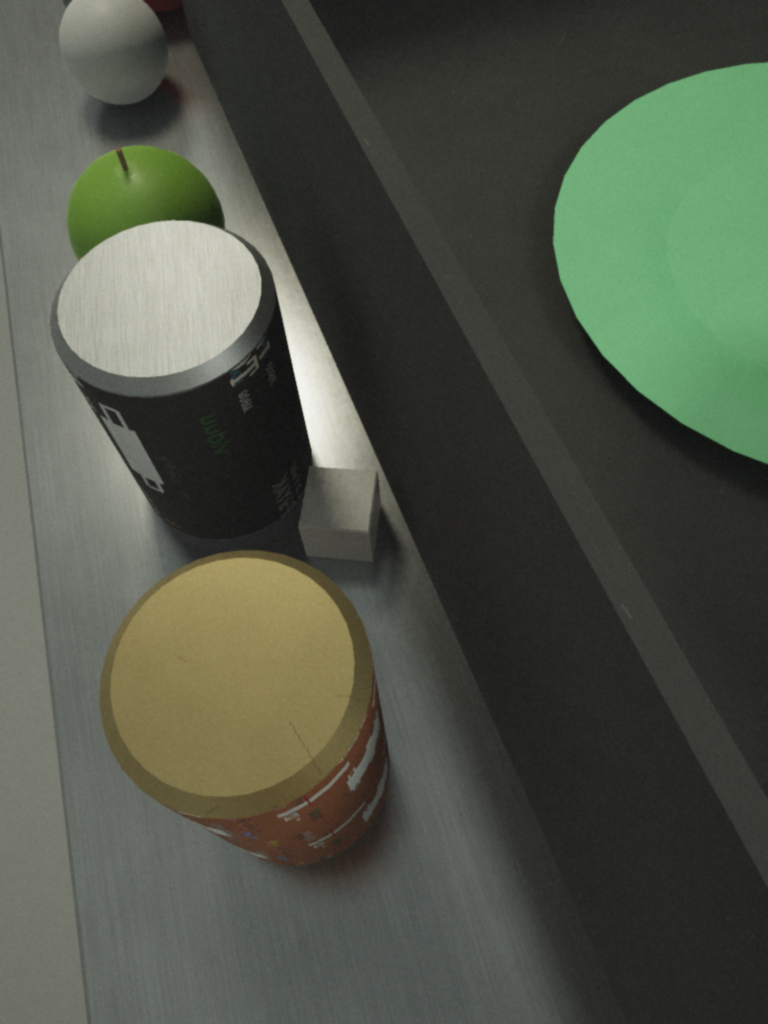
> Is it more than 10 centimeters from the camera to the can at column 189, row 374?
yes
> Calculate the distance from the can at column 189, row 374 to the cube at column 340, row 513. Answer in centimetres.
9.0 centimeters
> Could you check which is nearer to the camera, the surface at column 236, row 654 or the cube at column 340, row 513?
the surface at column 236, row 654
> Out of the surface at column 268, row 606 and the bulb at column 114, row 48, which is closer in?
the surface at column 268, row 606
